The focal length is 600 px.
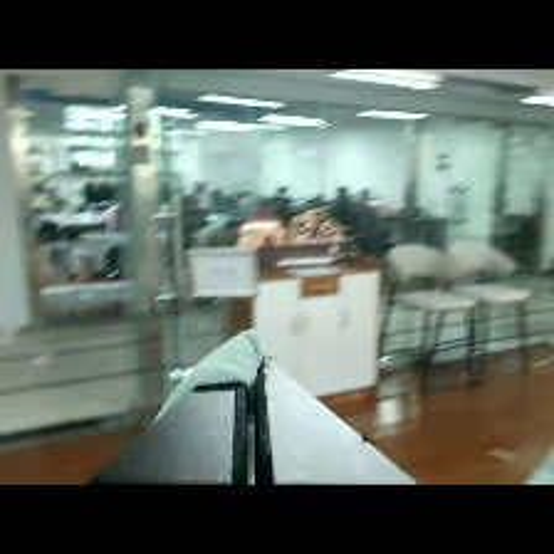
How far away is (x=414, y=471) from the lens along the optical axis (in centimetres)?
283.5
